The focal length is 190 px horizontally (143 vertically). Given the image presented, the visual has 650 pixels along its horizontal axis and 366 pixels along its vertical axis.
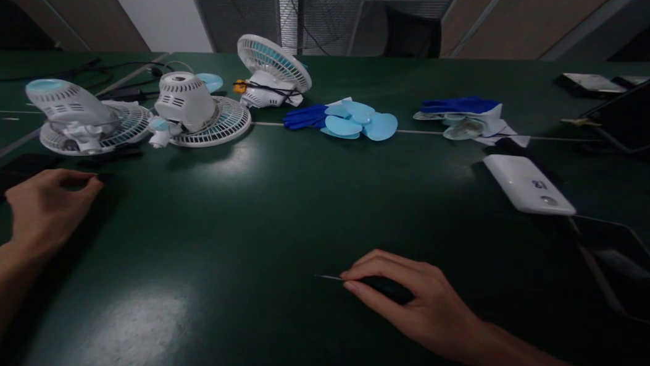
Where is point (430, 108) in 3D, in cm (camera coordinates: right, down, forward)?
(27.1, -26.6, 53.8)

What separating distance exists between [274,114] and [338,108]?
171mm

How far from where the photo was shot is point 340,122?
44.4 centimetres

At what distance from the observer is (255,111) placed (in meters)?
0.481

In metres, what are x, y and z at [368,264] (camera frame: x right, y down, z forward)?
(0.044, 0.117, 0.237)

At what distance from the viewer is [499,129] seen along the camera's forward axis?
53.0cm

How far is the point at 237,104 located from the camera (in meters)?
0.431

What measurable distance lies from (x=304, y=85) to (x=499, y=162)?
47.9 centimetres

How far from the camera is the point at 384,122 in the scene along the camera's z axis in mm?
469

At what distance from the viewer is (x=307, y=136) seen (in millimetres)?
450

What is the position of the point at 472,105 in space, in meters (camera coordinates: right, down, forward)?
(0.351, -0.256, 0.514)

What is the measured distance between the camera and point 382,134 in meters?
0.457

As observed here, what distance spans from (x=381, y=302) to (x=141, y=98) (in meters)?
0.808

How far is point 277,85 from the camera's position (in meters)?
0.431

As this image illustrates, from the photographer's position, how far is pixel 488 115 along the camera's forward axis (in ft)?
1.624

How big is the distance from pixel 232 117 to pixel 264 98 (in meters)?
0.116

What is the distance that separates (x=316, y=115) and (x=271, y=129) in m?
0.126
